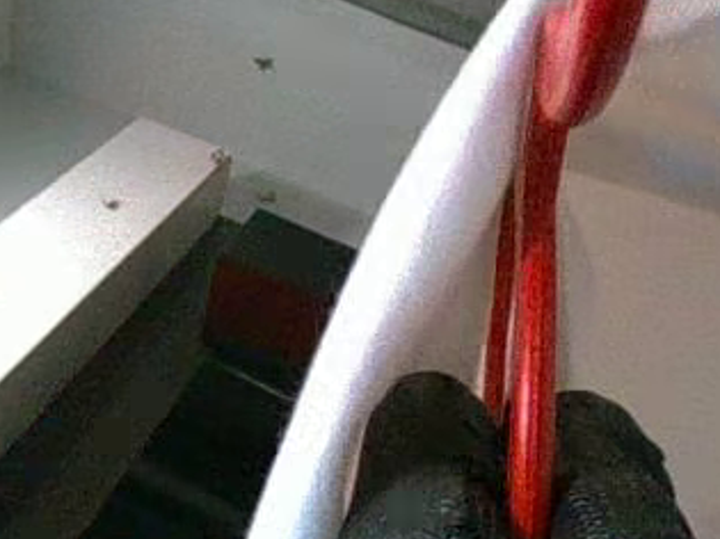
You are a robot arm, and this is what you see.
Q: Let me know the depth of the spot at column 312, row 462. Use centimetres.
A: 8.1 cm or so.
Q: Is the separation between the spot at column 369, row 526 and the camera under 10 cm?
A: Yes
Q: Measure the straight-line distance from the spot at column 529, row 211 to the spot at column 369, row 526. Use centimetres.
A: The distance is about 3.5 cm.
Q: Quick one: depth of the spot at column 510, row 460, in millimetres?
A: I'd estimate 74 mm.
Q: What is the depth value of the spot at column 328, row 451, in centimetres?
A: Close to 8.1 cm.
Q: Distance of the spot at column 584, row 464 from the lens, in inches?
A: 2.9 in, roughly.
